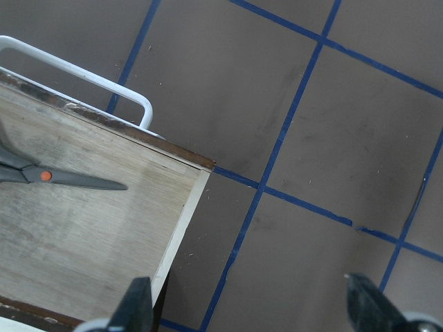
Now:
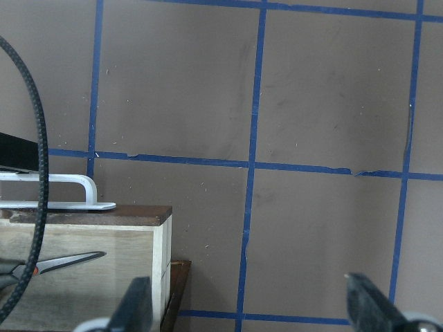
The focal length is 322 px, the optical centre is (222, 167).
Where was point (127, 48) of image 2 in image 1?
[178, 32]
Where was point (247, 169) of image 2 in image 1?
[255, 190]
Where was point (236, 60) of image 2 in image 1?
[279, 81]
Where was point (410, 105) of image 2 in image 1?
[424, 179]
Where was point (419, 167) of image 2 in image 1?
[415, 239]
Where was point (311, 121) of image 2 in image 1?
[330, 163]
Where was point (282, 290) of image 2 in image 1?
[251, 320]
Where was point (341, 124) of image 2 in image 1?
[357, 175]
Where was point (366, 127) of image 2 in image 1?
[379, 186]
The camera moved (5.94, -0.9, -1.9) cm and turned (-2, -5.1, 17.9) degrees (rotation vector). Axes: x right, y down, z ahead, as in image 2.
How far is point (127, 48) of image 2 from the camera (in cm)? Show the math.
Same point in image 1: (178, 32)
Lens distortion: small
With the camera's turn undone = (178, 32) rotated by (2, 5.1, -17.9) degrees = (165, 37)
Shift in x = 165 - 127 = 38 px
Pixels from centre = 165 - 222 = -57 px
Depth = (focal length × move right - pixels from centre × move ahead) / shift = (322 × 5.94 - (-57) × (-1.9)) / 38 = (1912.68 - 108.3) / 38 = 1804.38 / 38 = 47.5 cm
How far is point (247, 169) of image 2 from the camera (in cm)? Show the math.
Same point in image 1: (255, 190)
Lens distortion: small
With the camera's turn undone = (255, 190) rotated by (2, 5.1, -17.9) degrees = (288, 163)
Shift in x = 288 - 247 = 41 px
Pixels from centre = 288 - 222 = 66 px
Depth = (focal length × move right - pixels from centre × move ahead) / shift = (322 × 5.94 - 66 × (-1.9)) / 41 = (1912.68 - (-125.4)) / 41 = 2038.08 / 41 = 49.7 cm
